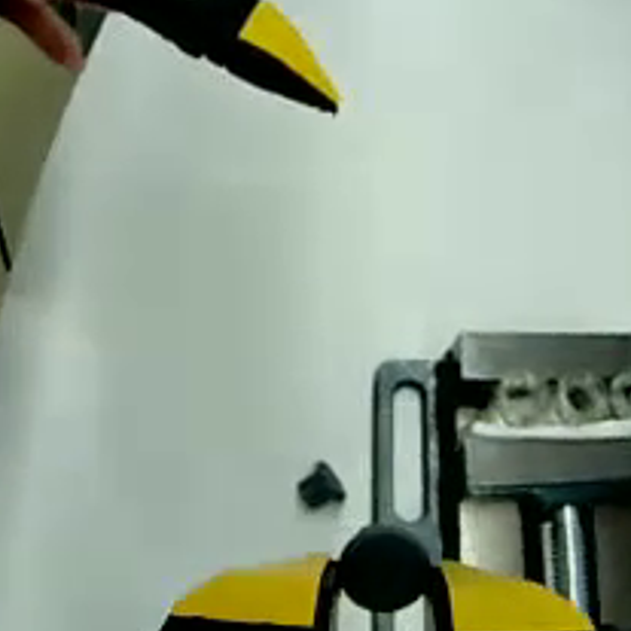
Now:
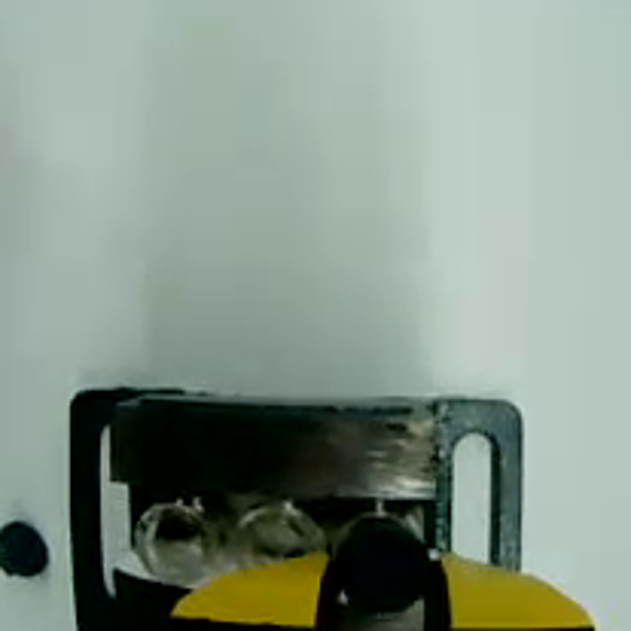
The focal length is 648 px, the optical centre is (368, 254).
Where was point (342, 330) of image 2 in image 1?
[551, 325]
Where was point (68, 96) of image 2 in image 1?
[340, 180]
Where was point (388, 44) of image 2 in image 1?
[548, 165]
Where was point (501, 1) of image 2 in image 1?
[606, 143]
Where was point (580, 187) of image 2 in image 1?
out of view
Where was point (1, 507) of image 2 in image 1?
[299, 460]
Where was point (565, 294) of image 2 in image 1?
out of view
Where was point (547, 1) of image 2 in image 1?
out of view
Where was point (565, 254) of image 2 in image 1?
out of view
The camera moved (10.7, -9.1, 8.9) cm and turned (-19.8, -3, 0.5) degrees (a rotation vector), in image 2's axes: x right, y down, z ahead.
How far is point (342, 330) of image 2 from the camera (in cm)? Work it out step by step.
Same point in image 1: (551, 325)
Lens distortion: small
Corrected for the turn = (551, 325) rotated by (19.8, 3, -0.5) degrees = (593, 95)
Shift in x = 593 - 342 = 251 px
Pixels from centre = 593 - 368 = 225 px
Depth = (focal length * move right - pixels from centre * move ahead) / shift = (648 * 10.7 - 225 * 8.9) / 251 = (6933.6 - 2002.5) / 251 = 4931.1 / 251 = 19.6 cm
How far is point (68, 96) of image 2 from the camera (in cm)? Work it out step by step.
Same point in image 1: (340, 180)
Lens distortion: too large to triangulate
Estimated depth ≈ 20.7 cm
